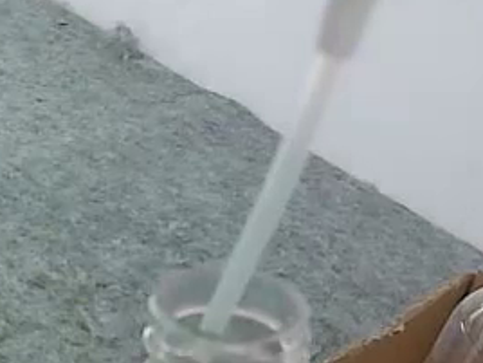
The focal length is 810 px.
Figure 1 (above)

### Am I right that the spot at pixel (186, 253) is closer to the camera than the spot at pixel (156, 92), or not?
yes

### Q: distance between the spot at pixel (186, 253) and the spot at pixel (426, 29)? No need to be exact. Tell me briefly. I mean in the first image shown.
About 21 centimeters, straight-line.

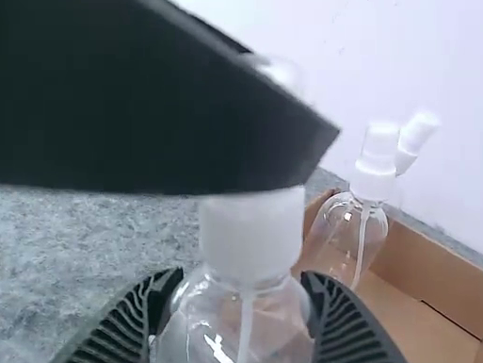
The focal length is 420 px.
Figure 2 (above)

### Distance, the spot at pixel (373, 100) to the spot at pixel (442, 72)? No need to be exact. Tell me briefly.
7 centimeters or so.

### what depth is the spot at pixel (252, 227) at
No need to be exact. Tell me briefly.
Looks like 10 centimeters.

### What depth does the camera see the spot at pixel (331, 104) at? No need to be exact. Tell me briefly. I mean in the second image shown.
48 centimeters.

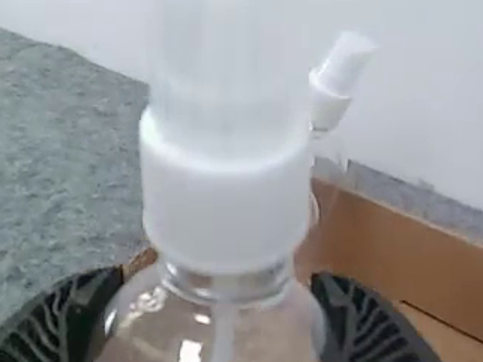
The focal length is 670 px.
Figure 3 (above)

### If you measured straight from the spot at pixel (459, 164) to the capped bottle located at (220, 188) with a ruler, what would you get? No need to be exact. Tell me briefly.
~43 centimeters

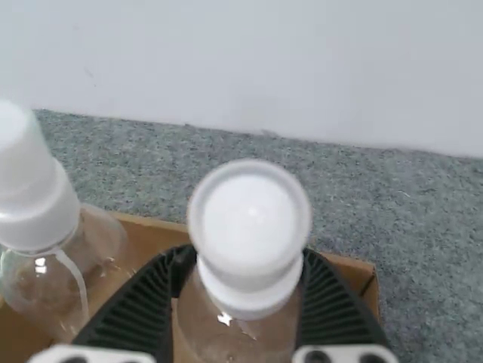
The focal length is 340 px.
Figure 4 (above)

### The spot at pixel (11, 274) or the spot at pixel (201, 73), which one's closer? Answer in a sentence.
The nearer one is the spot at pixel (11, 274).

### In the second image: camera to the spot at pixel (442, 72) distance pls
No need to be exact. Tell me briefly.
Roughly 41 centimeters from the viewpoint.

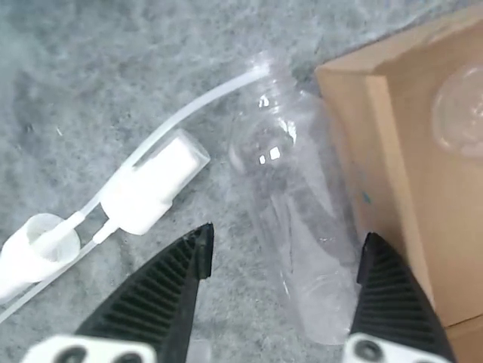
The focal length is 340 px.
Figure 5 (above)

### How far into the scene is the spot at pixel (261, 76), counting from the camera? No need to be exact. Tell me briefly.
Approximately 14 centimeters.

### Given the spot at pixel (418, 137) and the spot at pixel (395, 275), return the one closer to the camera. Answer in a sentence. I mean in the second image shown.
Pretty sure it's the spot at pixel (418, 137).

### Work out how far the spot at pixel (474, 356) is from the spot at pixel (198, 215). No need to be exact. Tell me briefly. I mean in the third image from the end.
About 31 centimeters apart.

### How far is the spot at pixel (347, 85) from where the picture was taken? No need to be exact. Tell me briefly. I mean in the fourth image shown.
Around 26 centimeters.

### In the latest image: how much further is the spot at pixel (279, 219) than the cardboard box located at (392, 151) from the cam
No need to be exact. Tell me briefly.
Just about 5 centimeters.

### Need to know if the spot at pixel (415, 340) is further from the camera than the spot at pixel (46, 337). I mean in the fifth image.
no

